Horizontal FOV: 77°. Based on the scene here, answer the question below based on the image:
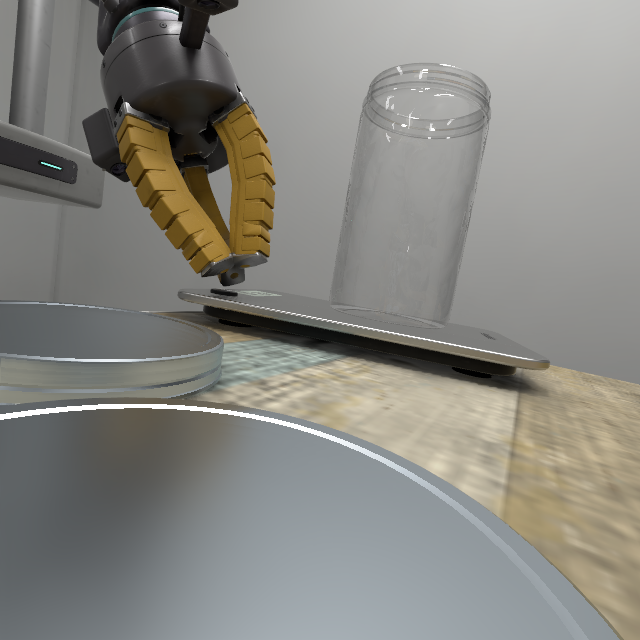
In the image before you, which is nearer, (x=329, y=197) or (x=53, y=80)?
(x=329, y=197)

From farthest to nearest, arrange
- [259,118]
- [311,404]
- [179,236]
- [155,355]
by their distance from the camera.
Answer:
[259,118]
[179,236]
[311,404]
[155,355]

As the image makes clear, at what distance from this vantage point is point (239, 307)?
0.230 m

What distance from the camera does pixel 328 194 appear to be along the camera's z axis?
1475 millimetres

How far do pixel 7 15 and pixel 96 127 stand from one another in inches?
96.73

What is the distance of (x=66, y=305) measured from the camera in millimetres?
160

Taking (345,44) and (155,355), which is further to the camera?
(345,44)

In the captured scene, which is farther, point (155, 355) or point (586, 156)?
point (586, 156)

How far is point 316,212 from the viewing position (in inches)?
59.05

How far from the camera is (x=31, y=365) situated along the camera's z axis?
0.088m

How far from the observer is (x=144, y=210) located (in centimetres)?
193.7

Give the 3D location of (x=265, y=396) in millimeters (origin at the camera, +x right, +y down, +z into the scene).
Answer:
(-17, 24, 127)

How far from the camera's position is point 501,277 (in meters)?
1.210

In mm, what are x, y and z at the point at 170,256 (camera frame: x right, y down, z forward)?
(-697, -296, 1861)

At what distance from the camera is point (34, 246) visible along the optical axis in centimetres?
217.0

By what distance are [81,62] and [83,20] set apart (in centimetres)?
21.5

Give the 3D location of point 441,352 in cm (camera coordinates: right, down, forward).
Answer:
(6.6, 1.8, 21.7)

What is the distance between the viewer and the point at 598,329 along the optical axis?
43.30 inches

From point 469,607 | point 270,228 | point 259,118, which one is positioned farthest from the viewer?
point 259,118

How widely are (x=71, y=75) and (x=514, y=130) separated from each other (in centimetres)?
228.8

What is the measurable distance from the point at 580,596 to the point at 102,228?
241.0 cm

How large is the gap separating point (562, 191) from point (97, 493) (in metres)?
1.356

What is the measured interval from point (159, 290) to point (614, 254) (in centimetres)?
176.3
